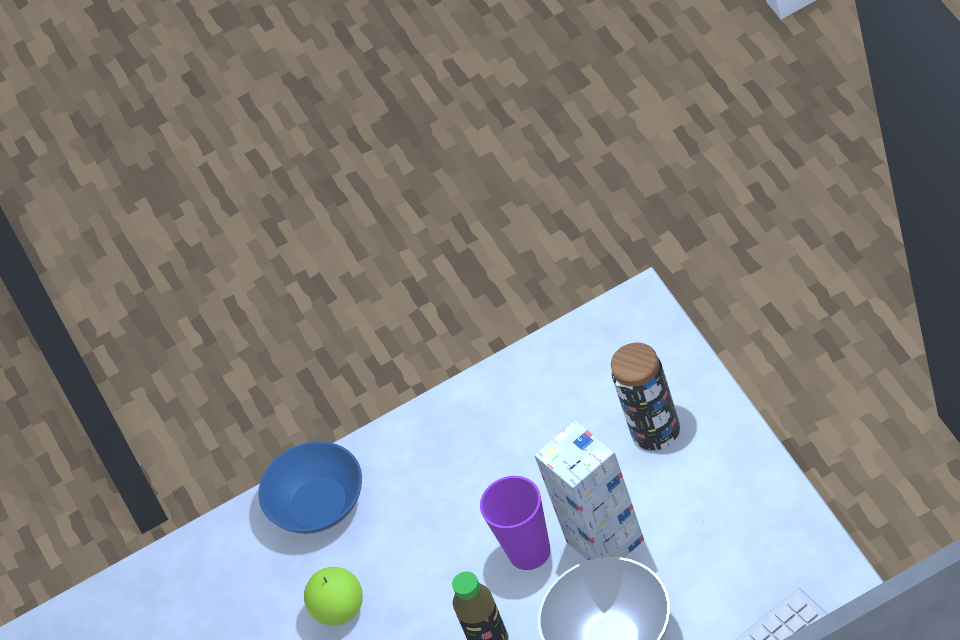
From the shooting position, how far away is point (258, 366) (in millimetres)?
5111

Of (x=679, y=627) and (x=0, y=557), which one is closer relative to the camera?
(x=679, y=627)

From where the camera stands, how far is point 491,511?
13.069 feet

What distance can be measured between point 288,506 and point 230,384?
977 mm

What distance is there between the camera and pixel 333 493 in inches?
163.15

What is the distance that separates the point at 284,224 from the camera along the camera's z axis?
5.27 m

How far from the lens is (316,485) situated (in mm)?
4157

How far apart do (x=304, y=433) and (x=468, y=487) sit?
3.086 ft

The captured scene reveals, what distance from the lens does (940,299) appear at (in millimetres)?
4448

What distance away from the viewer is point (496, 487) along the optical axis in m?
3.98

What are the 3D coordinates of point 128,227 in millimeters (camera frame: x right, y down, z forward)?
(-550, -145, 5333)

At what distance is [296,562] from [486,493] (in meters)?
0.28

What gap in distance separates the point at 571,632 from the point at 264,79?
1746 mm

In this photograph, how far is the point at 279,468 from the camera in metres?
4.15

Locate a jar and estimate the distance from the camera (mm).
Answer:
(645, 396), 3987 mm

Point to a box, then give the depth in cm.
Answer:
(589, 494), 387.6 cm

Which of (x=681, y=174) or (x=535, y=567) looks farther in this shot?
(x=681, y=174)

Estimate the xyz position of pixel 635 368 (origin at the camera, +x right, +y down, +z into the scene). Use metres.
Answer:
(0.181, 0.057, 3.973)

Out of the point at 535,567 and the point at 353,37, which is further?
the point at 353,37
